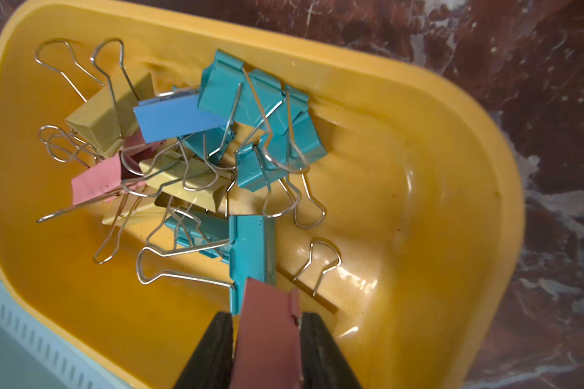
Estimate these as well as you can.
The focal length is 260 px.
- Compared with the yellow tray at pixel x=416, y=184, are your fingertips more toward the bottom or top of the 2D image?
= bottom
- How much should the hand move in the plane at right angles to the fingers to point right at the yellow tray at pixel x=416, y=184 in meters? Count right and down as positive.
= (0.079, -0.022)
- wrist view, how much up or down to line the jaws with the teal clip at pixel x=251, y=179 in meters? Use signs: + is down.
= -0.019
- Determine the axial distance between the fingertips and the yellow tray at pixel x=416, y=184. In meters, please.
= 0.058
